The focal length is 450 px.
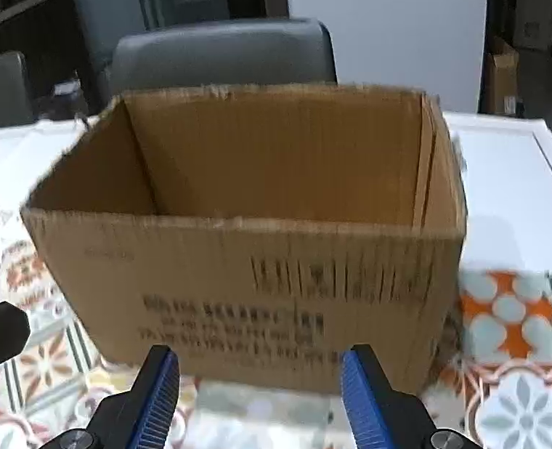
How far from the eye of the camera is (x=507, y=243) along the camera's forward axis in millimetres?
378

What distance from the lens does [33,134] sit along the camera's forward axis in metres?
0.683

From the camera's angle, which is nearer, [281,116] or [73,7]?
[281,116]

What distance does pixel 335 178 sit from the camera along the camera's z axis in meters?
0.339

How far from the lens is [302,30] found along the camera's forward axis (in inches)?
24.39

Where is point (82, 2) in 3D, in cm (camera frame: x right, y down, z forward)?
(-71.0, -83.1, 140.6)

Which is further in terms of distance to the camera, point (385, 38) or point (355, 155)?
point (385, 38)

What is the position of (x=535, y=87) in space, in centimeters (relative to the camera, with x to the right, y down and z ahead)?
(159.7, -84.4, 232.8)

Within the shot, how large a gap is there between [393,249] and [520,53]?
3.402 m

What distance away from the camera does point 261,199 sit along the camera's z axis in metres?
0.367

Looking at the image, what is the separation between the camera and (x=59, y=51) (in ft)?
7.635

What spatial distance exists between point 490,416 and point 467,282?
0.123 meters

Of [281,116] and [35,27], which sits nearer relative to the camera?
[281,116]

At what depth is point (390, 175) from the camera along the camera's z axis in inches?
12.91

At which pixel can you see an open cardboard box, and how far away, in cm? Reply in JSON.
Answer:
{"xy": [254, 237], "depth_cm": 19.3}

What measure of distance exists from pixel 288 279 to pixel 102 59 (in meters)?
1.665

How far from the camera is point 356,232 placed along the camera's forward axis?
182 millimetres

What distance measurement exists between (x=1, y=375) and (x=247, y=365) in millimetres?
222
